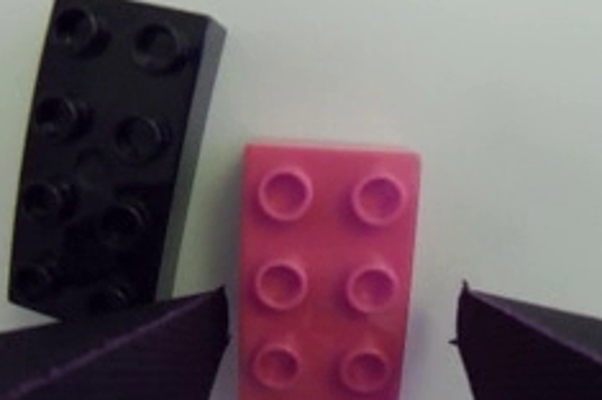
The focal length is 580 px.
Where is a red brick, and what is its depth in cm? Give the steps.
Pixel: (331, 247)
Edges: (236, 298), (407, 305)
Size in the image = √((407 - 236)² + (305 - 298)²) = 171 px
Actual size ≈ 3.5 cm
Depth = focal length × actual size / size in the image = 580 × 3.5 / 171 = 11.9 cm
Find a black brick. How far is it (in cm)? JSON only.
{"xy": [113, 152], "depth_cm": 9.7}
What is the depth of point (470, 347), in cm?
11.9
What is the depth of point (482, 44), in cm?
11.9
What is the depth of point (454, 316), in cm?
12.4
